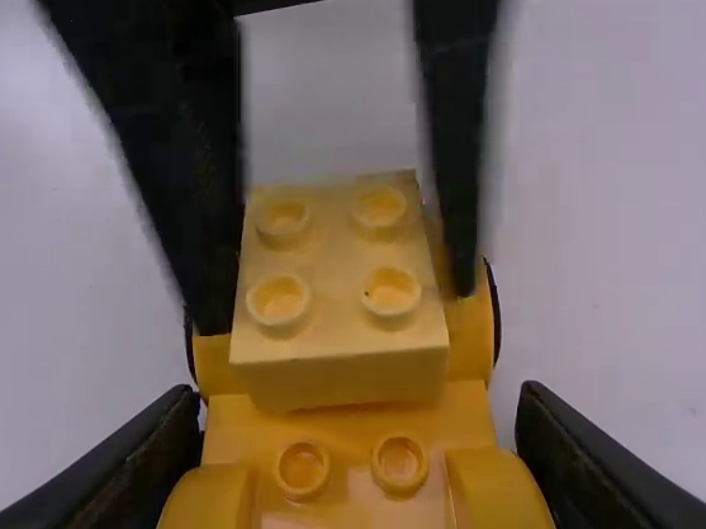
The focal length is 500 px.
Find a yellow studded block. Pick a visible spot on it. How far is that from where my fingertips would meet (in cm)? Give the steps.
Where the fingertips would meet: at (360, 412), depth: about 9.5 cm
Yellow studded block: at (339, 316), depth: about 7.7 cm
Forward = object depth - fingertip depth = 7.7 - 9.5 = -1.8 cm
Right of the fingertips: about -0.3 cm
Down from the fingertips: about -2.2 cm
Straight-line distance = sqrt(forward^2 + right^2 + down^2) = sqrt((-1.8)^2 + (-0.3)^2 + (-2.2)^2) = 2.9 cm
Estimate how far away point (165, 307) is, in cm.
12.7
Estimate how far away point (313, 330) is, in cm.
7.6
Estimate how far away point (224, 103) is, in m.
0.097
